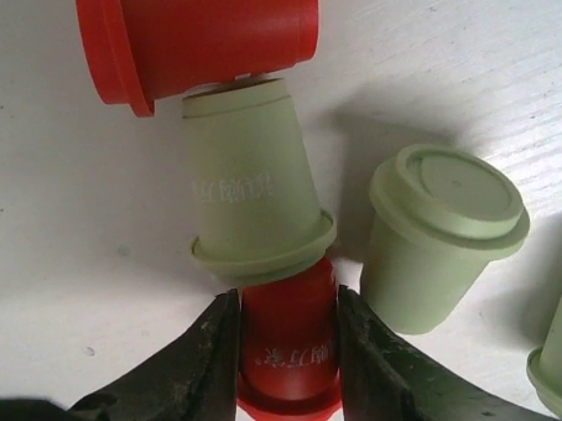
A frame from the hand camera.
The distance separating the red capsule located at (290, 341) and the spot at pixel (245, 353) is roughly 0.6 inches.
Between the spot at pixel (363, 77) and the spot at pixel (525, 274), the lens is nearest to the spot at pixel (363, 77).
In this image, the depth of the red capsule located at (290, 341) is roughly 5.0 inches.
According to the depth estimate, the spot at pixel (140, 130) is 5.0 inches from the camera.
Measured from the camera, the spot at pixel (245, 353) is 5.2 inches away.
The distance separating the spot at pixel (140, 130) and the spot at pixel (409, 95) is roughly 2.7 inches.
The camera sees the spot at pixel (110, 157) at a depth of 5.1 inches.
